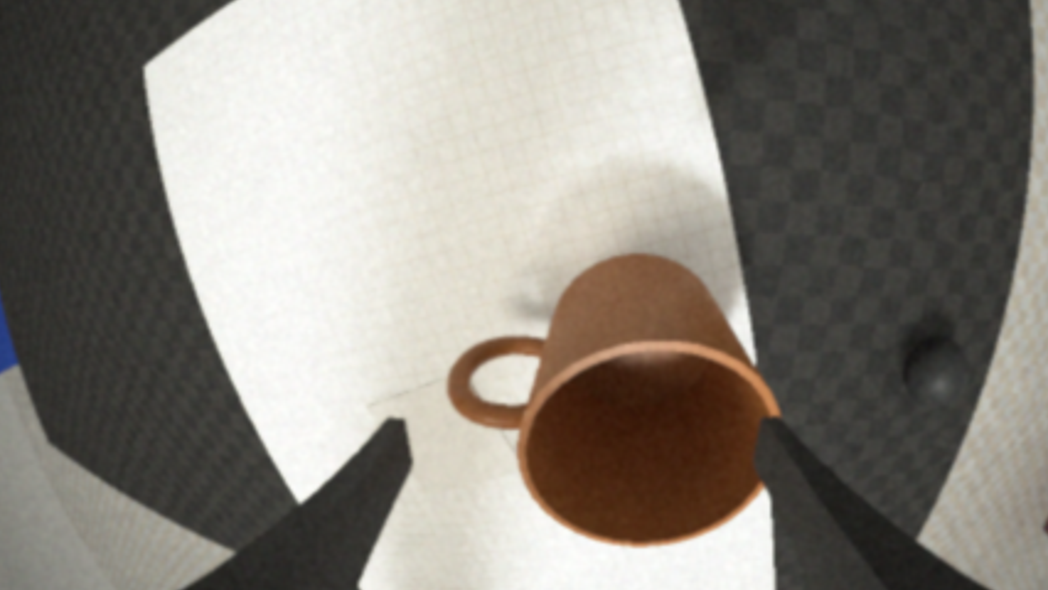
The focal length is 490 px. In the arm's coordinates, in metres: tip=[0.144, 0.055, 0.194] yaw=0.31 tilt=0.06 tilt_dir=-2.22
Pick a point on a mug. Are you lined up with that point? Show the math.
Mug: pixel (635, 411)
Going straight down, the gripper lands at: (598, 257)
Error right in the image ~ 0.022 m
Error up in the image ~ -0.084 m
Image right, in the arm's axes = (cos(yaw), sin(yaw)) = (cos(0.31), sin(0.31)) = (0.952, 0.305)
Image up, in the arm's axes = (-sin(yaw), cos(yaw)) = (-0.305, 0.952)
Move = error right * image right + error up * image up = 0.022 * (0.952, 0.305) + (-0.084) * (-0.305, 0.952) = (0.047, -0.073) m
New position = tip + move = (0.144, 0.055) + (0.047, -0.073) = (0.191, -0.018) m
Length of the move = sqrt(0.047**2 + (-0.073)**2) = 0.087 m
Lined up (within 0.02 m)? 0.087 >= 0.02, so no
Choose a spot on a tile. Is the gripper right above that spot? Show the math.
Tile: pixel (446, 441)
Going straight down, the gripper lands at: (598, 257)
Error right in the image ~ -0.091 m
Error up in the image ~ -0.116 m
Image right, in the arm's axes = (cos(yaw), sin(yaw)) = (cos(0.31), sin(0.31)) = (0.952, 0.305)
Image up, in the arm's axes = (-sin(yaw), cos(yaw)) = (-0.305, 0.952)
Move = error right * image right + error up * image up = -0.091 * (0.952, 0.305) + (-0.116) * (-0.305, 0.952) = (-0.051, -0.138) m
New position = tip + move = (0.144, 0.055) + (-0.051, -0.138) = (0.093, -0.083) m
Length of the move = sqrt((-0.051)**2 + (-0.138)**2) = 0.147 m
Lined up (within 0.02 m)? 0.147 >= 0.02, so no
